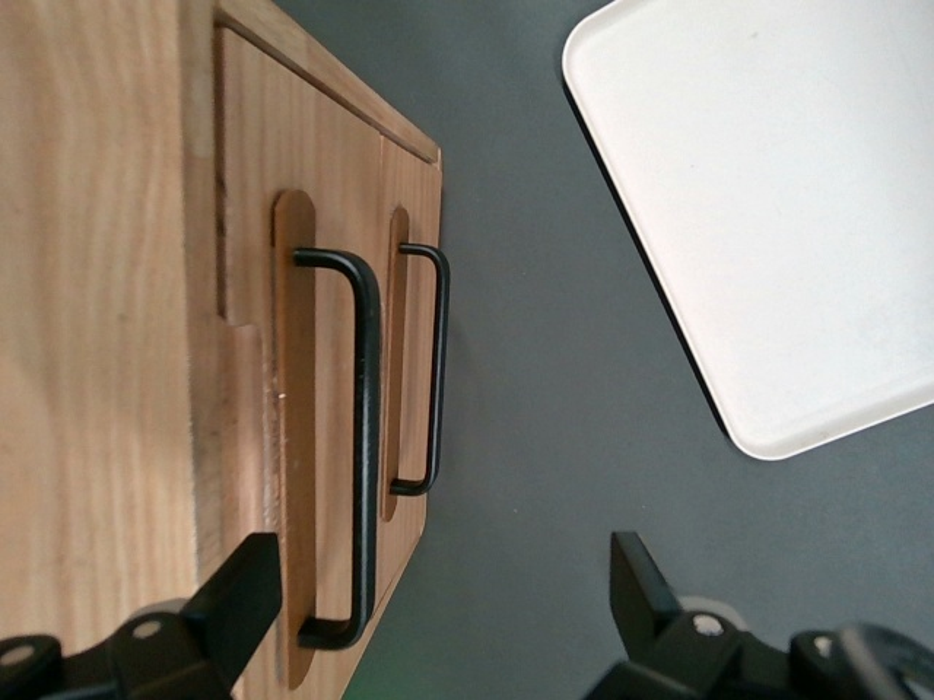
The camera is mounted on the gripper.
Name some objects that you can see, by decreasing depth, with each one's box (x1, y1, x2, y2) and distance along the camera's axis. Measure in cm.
white rectangular tray: [563, 0, 934, 459]; 42.9 cm
wooden cabinet: [0, 0, 441, 699]; 16.4 cm

